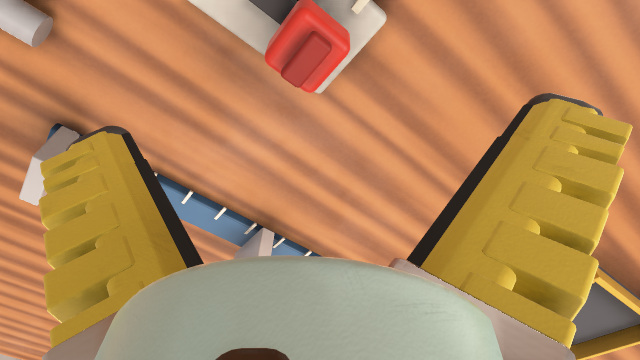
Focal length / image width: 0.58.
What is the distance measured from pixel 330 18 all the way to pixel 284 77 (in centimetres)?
3.0

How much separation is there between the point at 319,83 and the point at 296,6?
30mm

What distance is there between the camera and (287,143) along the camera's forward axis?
8.73 inches

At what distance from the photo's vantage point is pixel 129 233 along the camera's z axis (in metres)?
0.08

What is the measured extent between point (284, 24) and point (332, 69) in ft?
0.08

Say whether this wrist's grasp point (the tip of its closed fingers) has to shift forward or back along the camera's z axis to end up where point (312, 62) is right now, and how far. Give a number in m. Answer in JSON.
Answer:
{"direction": "forward", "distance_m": 0.023}

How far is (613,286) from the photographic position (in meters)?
0.28

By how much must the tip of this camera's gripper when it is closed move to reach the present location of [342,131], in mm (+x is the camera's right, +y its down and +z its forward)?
(12, -19, 96)

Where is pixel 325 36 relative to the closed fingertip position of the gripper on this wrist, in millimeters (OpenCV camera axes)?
(2, -45, 23)

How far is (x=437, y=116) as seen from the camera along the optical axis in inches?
8.08

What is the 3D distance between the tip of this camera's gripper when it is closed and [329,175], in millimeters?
120

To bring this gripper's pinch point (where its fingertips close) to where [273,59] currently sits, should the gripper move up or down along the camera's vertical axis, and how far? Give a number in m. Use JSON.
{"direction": "up", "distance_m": 0.039}

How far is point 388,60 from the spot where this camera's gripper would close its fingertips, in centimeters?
9.0

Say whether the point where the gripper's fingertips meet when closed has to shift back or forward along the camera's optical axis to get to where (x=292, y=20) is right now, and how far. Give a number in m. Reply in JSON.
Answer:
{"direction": "forward", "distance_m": 0.020}

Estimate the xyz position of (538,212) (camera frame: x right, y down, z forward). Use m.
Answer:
(0.040, 0.006, 0.069)

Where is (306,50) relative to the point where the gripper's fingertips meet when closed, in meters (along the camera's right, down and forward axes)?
(-0.005, -0.039, 0.020)

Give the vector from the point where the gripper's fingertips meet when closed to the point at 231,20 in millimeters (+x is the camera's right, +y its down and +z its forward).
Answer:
(-40, -62, 48)

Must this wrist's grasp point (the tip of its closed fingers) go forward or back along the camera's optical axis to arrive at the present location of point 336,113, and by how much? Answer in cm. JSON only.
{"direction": "forward", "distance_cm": 8.8}

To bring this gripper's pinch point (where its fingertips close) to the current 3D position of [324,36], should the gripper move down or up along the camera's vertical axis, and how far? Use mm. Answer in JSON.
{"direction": "up", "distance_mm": 45}

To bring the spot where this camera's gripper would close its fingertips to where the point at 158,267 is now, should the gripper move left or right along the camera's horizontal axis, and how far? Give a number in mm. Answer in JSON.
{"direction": "left", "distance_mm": 31}
